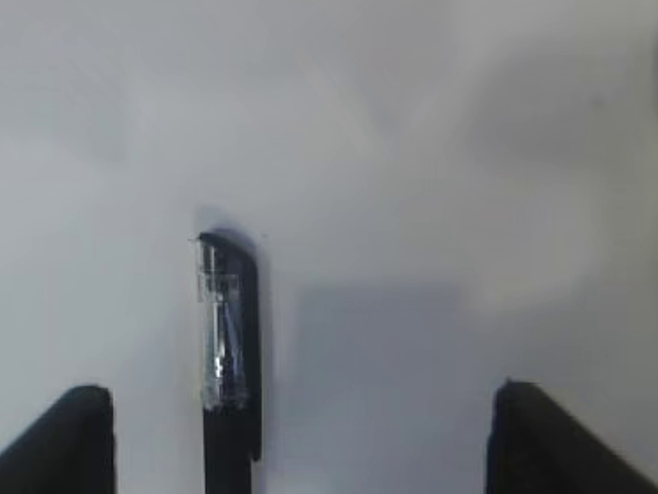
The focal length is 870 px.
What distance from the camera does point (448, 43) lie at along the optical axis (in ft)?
0.636

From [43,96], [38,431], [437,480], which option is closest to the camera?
[38,431]

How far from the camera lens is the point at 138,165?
0.184m

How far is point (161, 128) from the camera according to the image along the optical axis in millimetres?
184

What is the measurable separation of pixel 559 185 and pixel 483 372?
0.047m

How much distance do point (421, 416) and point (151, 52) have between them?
103 mm

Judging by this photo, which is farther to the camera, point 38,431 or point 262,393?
point 262,393

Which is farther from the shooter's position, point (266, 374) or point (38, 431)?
point (266, 374)

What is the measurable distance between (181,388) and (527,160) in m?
0.094

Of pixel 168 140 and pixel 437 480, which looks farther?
pixel 437 480

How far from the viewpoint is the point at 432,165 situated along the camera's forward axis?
197 mm

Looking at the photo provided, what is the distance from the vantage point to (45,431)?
0.102 metres

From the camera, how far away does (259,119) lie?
0.617 ft

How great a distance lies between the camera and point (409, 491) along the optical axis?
0.681ft

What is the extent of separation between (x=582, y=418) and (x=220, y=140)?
4.28 inches

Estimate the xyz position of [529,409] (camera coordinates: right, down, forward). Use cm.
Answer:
(2.5, 2.0, 10.9)

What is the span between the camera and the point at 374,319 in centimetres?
20.0

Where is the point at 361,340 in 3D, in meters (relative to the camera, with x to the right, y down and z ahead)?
(0.007, 0.021, 0.200)

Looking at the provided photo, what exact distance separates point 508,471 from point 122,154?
10.9 centimetres

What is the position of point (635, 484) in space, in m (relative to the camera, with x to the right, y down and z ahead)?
(0.032, 0.024, 0.093)

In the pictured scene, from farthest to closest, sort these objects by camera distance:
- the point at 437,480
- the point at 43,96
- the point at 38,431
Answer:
the point at 437,480, the point at 43,96, the point at 38,431

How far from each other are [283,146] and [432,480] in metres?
0.086

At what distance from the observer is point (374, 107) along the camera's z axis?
0.193 meters
